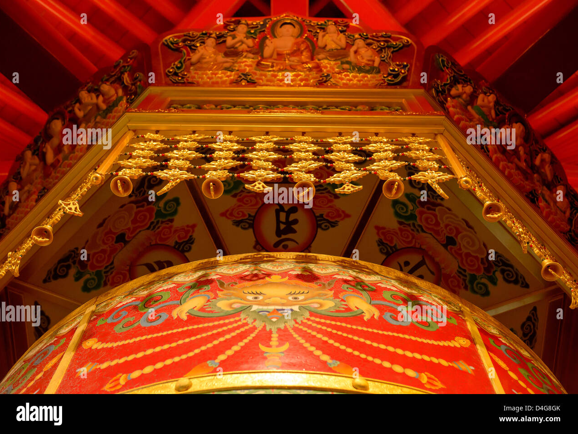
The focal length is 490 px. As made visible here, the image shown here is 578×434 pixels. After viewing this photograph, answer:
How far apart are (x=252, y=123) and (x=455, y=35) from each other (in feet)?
8.27

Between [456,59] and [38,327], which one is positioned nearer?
[38,327]

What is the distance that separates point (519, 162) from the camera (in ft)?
7.91

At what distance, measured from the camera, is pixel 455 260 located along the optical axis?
2861mm

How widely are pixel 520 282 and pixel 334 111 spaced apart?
1.36m

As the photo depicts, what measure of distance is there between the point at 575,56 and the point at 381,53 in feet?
3.73

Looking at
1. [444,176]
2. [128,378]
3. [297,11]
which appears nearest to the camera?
[128,378]

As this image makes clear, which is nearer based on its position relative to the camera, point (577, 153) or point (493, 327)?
point (493, 327)

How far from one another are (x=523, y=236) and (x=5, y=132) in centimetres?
351

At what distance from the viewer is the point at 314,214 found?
304 centimetres

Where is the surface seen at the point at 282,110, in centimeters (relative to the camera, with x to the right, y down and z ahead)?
(-3, -54, 254)

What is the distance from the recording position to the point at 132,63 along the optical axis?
2732mm

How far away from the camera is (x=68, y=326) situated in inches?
66.7

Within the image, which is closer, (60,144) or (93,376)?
(93,376)

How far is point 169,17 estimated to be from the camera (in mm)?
4011

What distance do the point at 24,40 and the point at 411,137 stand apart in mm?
2260

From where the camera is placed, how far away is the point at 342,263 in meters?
1.99

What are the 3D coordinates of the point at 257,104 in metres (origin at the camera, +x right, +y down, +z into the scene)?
(-0.18, -0.65, 2.85)

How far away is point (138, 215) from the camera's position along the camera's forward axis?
2850mm

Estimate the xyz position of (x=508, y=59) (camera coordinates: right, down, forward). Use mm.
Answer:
(1463, -1050, 3290)

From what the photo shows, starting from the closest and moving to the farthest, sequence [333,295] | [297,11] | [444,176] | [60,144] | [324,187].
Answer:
1. [333,295]
2. [444,176]
3. [60,144]
4. [324,187]
5. [297,11]

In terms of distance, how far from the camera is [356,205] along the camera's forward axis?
2.99m

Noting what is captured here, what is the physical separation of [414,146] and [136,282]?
1.35 meters
